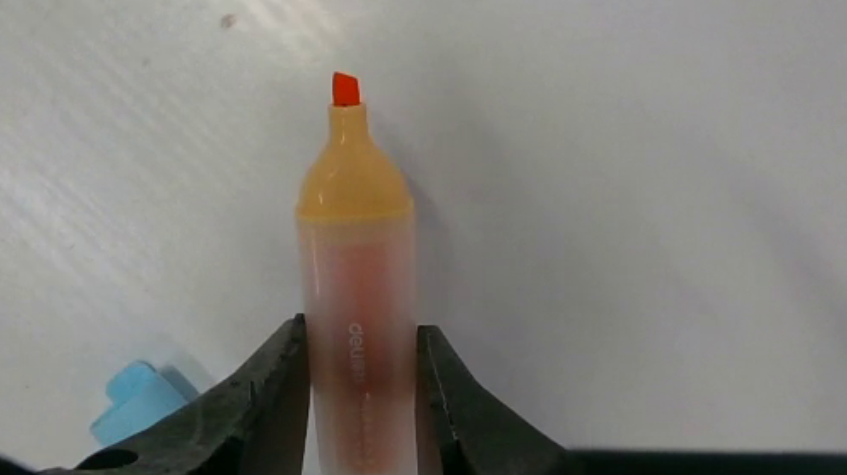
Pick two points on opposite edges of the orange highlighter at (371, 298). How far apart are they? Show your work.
Actual span ≈ 2.4 cm
Endpoints: (305, 298), (414, 298)
Apparent span = 414 - 305 = 109 px
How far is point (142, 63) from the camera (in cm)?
16.3
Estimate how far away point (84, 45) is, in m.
0.161
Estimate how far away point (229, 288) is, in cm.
17.9
